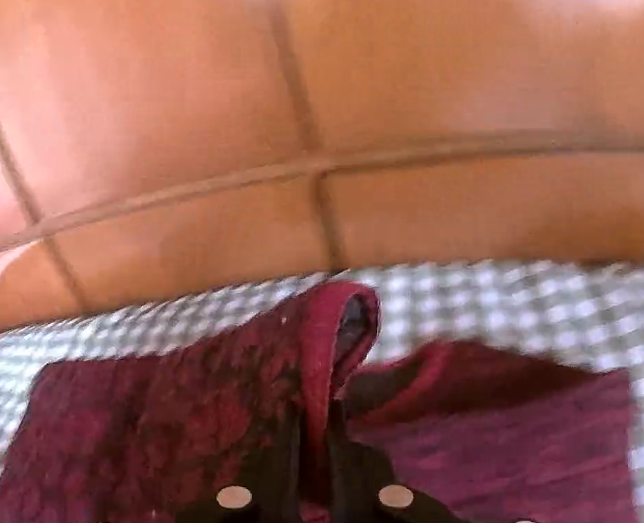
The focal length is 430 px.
Estimate, in the real 3D scene, the distance from the spot at pixel 56,63 to the spot at pixel 474,205.
17.6 in
Estimate, in the real 3D scene, the distance from the spot at pixel 362,17 to the spot at pixel 583,457.
13.8 in
Estimate, in the real 3D scene, the distance from the spot at pixel 548,63 to the spot at pixel 381,252.
9.8 in
Find the depth of the spot at pixel 548,63.
11.8 in
How far off is the spot at pixel 474,205 from whoever took this picture?
15.3 in
Say the depth of the spot at pixel 362,17.
12.1 in
Work out whether the spot at pixel 381,252 or the spot at pixel 583,457 is the more distant one.
the spot at pixel 381,252
